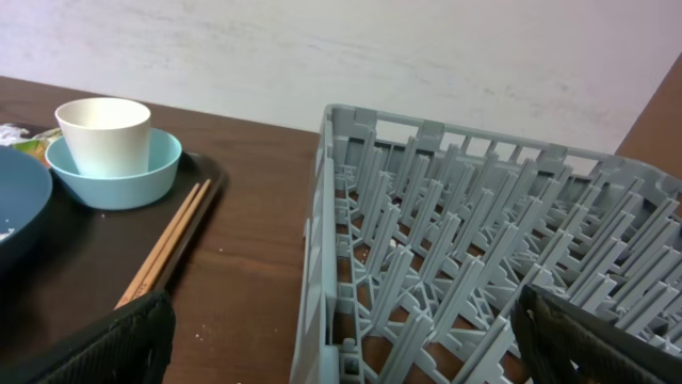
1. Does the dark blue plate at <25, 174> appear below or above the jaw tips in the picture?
Above
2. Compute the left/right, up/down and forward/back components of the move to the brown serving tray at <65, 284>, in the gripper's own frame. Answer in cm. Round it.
Left 21 cm, down 10 cm, forward 14 cm
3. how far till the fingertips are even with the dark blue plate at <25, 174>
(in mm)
~209 mm
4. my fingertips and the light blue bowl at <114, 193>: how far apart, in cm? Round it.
~31 cm
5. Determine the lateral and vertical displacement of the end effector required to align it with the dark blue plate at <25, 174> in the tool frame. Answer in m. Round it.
Left 0.28 m, down 0.04 m
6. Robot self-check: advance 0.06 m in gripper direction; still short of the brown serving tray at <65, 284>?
Yes
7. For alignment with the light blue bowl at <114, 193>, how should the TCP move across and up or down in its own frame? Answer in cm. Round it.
Left 21 cm, down 7 cm
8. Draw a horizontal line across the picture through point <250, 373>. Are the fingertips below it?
No
